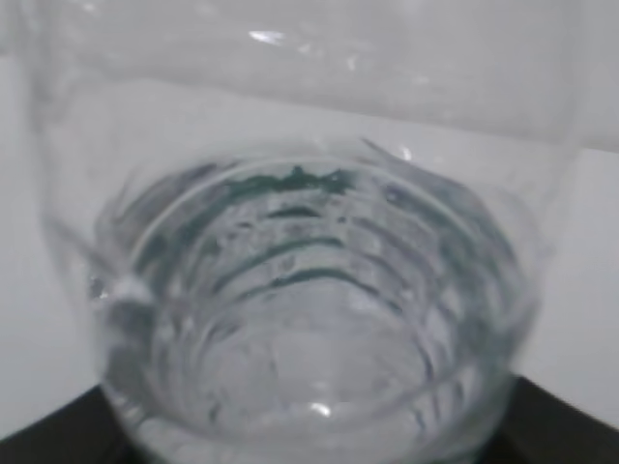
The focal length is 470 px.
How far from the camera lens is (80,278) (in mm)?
244

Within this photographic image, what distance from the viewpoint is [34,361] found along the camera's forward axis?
0.667 feet

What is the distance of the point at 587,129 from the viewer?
406 mm

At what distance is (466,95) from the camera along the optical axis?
0.409 meters

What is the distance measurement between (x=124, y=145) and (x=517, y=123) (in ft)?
1.065

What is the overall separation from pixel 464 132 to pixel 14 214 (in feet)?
1.103

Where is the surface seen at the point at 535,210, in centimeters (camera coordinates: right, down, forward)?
(14.9, -0.3, 31.8)

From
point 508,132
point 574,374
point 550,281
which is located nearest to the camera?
point 574,374

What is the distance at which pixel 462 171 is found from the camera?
0.353 meters

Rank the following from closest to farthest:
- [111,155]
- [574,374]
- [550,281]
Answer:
[574,374], [550,281], [111,155]

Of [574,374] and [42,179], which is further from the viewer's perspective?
[42,179]

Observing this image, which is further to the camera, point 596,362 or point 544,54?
point 544,54

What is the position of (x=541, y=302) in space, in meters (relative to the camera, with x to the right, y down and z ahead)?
(0.120, 0.046, 0.250)

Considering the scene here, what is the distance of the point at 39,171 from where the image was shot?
31.8cm

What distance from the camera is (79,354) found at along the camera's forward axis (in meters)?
0.207

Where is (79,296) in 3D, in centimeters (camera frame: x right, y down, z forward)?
(-11.4, 4.0, 23.5)

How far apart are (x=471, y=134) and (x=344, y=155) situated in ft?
0.392

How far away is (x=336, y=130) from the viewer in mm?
394

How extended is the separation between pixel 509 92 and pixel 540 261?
7.19 inches

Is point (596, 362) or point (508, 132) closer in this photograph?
point (596, 362)

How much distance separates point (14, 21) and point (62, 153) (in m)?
0.200

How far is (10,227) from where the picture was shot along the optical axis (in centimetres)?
27.1

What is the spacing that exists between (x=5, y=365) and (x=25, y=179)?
0.151 meters
